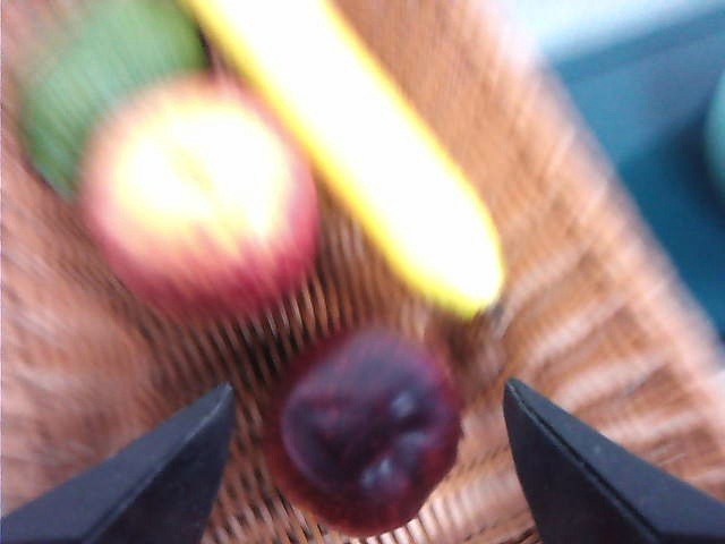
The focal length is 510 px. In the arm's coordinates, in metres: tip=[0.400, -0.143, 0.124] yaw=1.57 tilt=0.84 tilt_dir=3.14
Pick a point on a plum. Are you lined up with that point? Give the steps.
Plum: at (369, 442)
Going straight down, the gripper lands at: (375, 411)
Error right in the image ≈ -0.002 m
Error up in the image ≈ -0.007 m
Image right, in the arm's axes = (cos(yaw), sin(yaw)) = (cos(1.57), sin(1.57)) = (0.001, 1.000)
Image up, in the arm's axes = (-sin(yaw), cos(yaw)) = (-1.000, 0.001)
Move = error right × image right + error up × image up = -0.002 × (0.001, 1.000) + (-0.007) × (-1.000, 0.001) = (0.007, -0.002) m
Target = tip + move = (0.400, -0.143) + (0.007, -0.002) = (0.407, -0.145) m
Length of the move = √(0.007² + (-0.002)²) = 0.007 m
Lined up (within 0.02 m)? 0.007 < 0.02, so yes
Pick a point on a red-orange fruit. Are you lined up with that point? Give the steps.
Red-orange fruit: at (197, 198)
Going straight down, the gripper lands at: (375, 411)
Error right in the image ≈ -0.051 m
Error up in the image ≈ 0.058 m
Image right, in the arm's axes = (cos(yaw), sin(yaw)) = (cos(1.57), sin(1.57)) = (0.001, 1.000)
Image up, in the arm's axes = (-sin(yaw), cos(yaw)) = (-1.000, 0.001)
Move = error right × image right + error up × image up = -0.051 × (0.001, 1.000) + 0.058 × (-1.000, 0.001) = (-0.058, -0.051) m
Target = tip + move = (0.400, -0.143) + (-0.058, -0.051) = (0.342, -0.194) m
Length of the move = √((-0.058)² + (-0.051)²) = 0.077 m
Lined up (within 0.02 m)? 0.077 ≥ 0.02, so no
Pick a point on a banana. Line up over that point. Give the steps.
Banana: at (374, 158)
Going straight down, the gripper lands at: (375, 411)
Error right in the image ≈ 0.001 m
Error up in the image ≈ 0.093 m
Image right, in the arm's axes = (cos(yaw), sin(yaw)) = (cos(1.57), sin(1.57)) = (0.001, 1.000)
Image up, in the arm's axes = (-sin(yaw), cos(yaw)) = (-1.000, 0.001)
Move = error right × image right + error up × image up = 0.001 × (0.001, 1.000) + 0.093 × (-1.000, 0.001) = (-0.093, 0.001) m
Target = tip + move = (0.400, -0.143) + (-0.093, 0.001) = (0.307, -0.142) m
Length of the move = √((-0.093)² + 0.001²) = 0.093 m
Lined up already (within 0.02 m)? 0.093 ≥ 0.02, so no
